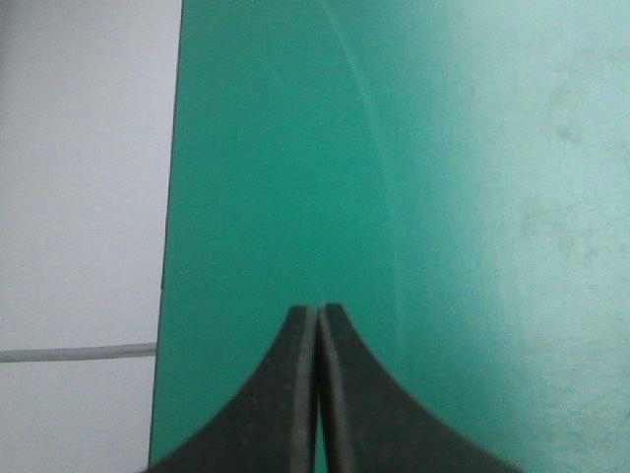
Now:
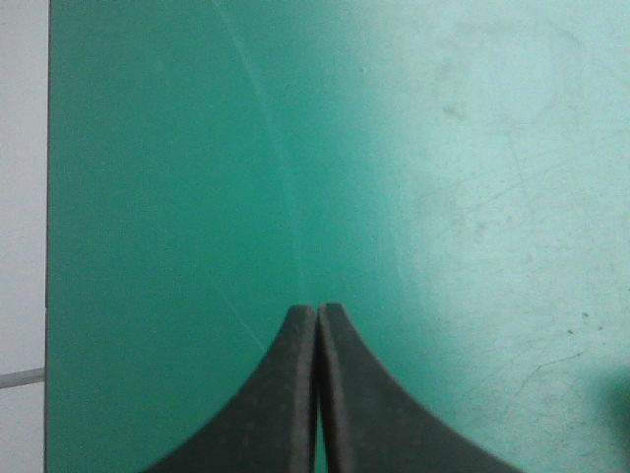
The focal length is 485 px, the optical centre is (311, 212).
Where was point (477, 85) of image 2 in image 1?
[595, 110]
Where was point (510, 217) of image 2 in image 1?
[623, 245]
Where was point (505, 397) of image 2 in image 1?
[606, 426]
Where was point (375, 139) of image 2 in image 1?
[483, 156]
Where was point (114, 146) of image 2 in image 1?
[228, 146]
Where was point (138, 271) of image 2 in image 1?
[242, 263]
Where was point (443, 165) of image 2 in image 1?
[554, 187]
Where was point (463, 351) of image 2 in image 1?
[564, 375]
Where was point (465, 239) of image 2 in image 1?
[573, 263]
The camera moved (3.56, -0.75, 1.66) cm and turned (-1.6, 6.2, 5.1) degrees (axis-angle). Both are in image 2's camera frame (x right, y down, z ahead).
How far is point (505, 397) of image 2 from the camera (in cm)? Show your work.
In image 1: (606, 426)
Lens distortion: small
Without the rotation = (606, 426) rotated by (1.6, -6.2, -5.1) degrees = (551, 375)
Disparity in x = 551 - 505 = 46 px
Pixels from centre = 551 - 311 = 240 px
Depth = (focal length * move right - pixels from centre * move ahead) / disparity = (485 * 3.56 - 240 * 1.66) / 46 = (1726.6 - 398.4) / 46 = 1328.2 / 46 = 28.9 cm
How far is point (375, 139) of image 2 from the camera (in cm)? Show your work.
In image 1: (483, 156)
Lens distortion: small
Without the rotation = (483, 156) rotated by (1.6, -6.2, -5.1) degrees = (420, 132)
Disparity in x = 420 - 375 = 45 px
Pixels from centre = 420 - 311 = 109 px
Depth = (focal length * move right - pixels from centre * move ahead) / disparity = (485 * 3.56 - 109 * 1.66) / 45 = (1726.6 - 180.94) / 45 = 1545.66 / 45 = 34.3 cm
